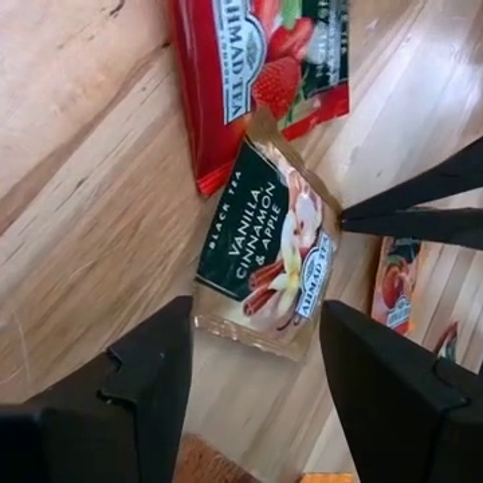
<question>As viewed from the wrist camera, by how much is the red strawberry sachet at 260,47 above or below the gripper's line, in millimetres? Number only. Positive means down.</question>
<answer>-66</answer>
